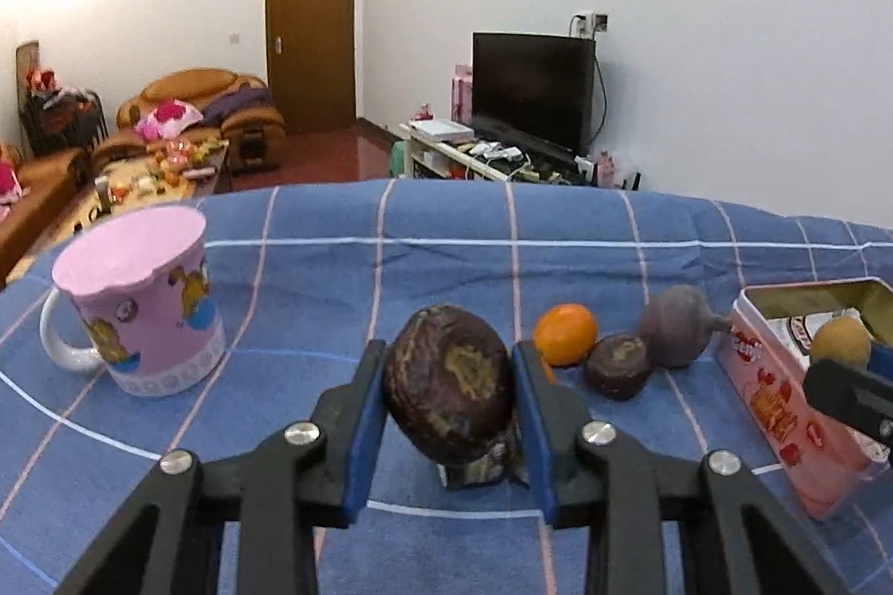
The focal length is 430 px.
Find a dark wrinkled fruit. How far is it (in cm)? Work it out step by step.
Pixel: (448, 374)
Endpoints: (399, 333), (501, 435)
Span in pixels = √((501 - 399)² + (435 - 333)²) = 144 px
Real span ≈ 3.6 cm
Distance = focal length · real span / span in pixels = 430 · 3.6 / 144 = 10.8 cm
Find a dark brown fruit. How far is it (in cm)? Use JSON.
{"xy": [615, 367], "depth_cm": 20.8}
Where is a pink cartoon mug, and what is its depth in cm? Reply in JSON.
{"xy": [134, 276], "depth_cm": 16.2}
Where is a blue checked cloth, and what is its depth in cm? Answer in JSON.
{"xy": [471, 242], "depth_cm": 28.6}
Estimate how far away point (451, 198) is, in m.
0.304
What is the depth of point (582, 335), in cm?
22.7
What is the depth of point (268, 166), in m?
2.988
